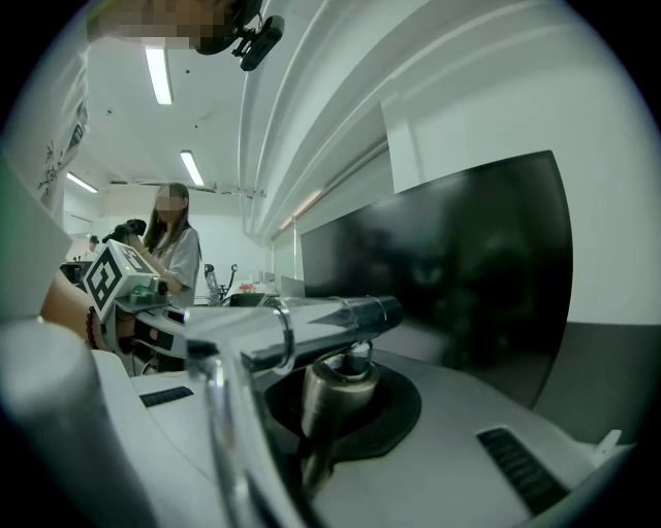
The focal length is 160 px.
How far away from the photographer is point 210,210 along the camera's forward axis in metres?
3.21

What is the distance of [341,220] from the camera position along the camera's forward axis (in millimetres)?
347

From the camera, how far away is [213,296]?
2288 millimetres

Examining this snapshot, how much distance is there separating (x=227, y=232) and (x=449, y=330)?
4243 millimetres

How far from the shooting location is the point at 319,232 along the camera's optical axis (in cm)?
43.6

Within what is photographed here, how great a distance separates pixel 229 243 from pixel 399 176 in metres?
3.94

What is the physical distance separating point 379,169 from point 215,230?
13.010 feet

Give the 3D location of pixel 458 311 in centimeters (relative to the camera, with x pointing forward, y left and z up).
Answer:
(15.4, -15.3, -6.1)

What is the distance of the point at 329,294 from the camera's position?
0.41 m

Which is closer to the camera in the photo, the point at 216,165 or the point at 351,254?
the point at 351,254

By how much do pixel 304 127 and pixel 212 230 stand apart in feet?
11.67

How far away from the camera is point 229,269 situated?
3.27m

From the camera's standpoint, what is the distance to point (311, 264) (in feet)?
1.61

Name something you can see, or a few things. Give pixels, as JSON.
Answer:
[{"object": "person", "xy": [170, 248]}, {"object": "lamp", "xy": [334, 347]}]

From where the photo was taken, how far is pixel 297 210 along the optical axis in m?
1.82

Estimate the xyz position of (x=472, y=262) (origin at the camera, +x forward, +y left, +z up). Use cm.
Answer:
(14.0, -15.8, 0.0)

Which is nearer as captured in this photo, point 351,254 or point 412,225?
point 412,225

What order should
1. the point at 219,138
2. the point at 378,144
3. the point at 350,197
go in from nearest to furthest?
the point at 378,144, the point at 350,197, the point at 219,138
